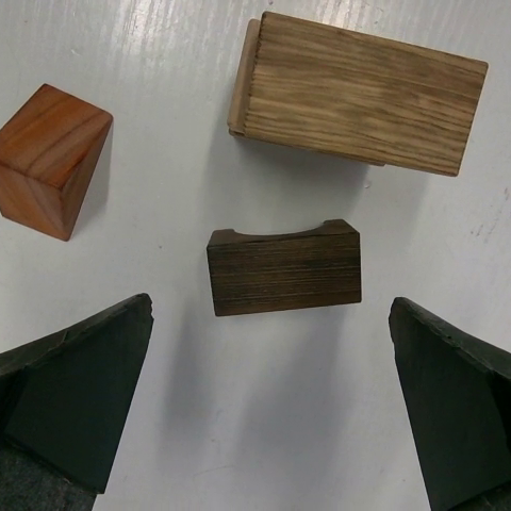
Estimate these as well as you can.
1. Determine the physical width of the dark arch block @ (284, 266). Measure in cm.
Roughly 3 centimetres
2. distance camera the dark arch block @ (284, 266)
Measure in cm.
Roughly 16 centimetres
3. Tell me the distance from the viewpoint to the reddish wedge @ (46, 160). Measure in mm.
Roughly 152 millimetres
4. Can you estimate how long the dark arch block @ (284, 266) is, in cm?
Roughly 6 centimetres
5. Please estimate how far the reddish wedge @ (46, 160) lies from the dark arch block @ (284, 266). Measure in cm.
Roughly 10 centimetres
